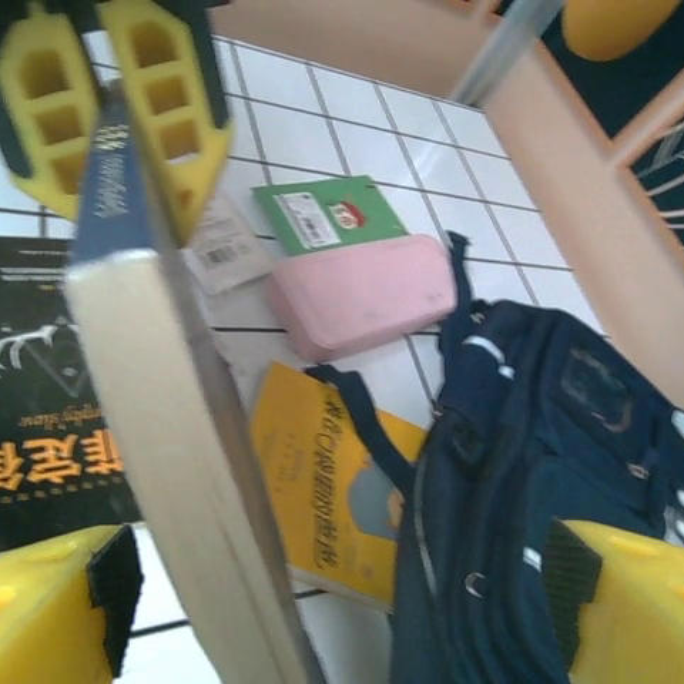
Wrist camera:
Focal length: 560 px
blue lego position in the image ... No blue lego visible
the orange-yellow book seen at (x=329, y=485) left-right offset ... 0.2 centimeters left
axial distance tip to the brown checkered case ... Brown checkered case not visible
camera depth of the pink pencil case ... 48.2 centimeters
